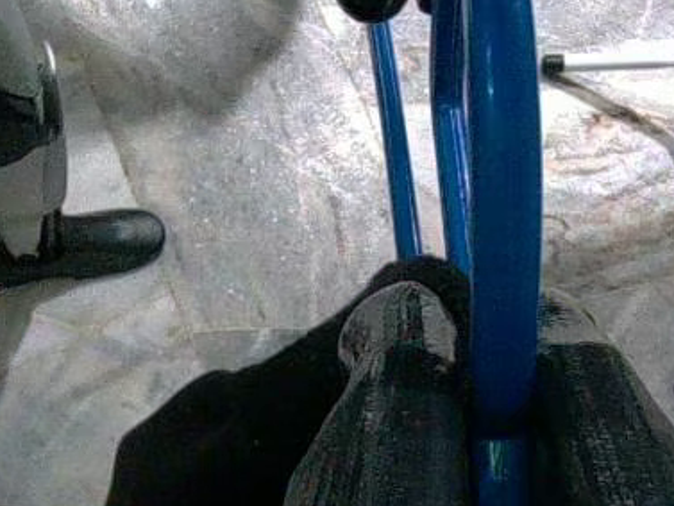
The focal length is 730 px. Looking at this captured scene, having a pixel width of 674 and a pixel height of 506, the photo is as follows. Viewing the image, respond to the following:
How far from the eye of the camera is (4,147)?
0.457 meters

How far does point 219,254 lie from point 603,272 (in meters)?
0.484

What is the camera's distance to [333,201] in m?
0.865

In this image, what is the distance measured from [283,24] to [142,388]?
475mm

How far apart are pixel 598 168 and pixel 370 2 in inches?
33.83

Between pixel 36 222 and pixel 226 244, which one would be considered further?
pixel 226 244

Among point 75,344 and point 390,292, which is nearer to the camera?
point 390,292

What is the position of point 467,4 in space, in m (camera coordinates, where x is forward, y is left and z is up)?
(0.067, -0.012, 0.022)

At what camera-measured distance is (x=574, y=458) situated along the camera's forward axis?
0.194 feet

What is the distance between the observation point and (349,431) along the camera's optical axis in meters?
0.065

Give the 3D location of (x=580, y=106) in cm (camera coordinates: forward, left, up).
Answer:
(99.7, -33.7, 20.4)

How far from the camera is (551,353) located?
0.231 feet

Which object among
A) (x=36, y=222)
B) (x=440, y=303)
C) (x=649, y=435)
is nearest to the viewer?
(x=649, y=435)

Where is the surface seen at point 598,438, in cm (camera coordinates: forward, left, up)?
(6.0, -2.2, -1.6)

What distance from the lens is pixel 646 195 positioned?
971 millimetres

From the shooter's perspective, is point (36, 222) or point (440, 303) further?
point (36, 222)

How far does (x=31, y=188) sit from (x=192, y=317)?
11.28 inches

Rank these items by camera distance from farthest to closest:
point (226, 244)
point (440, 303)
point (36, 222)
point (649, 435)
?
point (226, 244)
point (36, 222)
point (440, 303)
point (649, 435)

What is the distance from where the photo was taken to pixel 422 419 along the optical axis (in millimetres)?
64

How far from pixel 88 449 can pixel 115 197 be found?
26.6cm

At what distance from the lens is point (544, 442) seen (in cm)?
6.4

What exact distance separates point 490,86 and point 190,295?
75.3 cm

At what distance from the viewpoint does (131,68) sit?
873mm
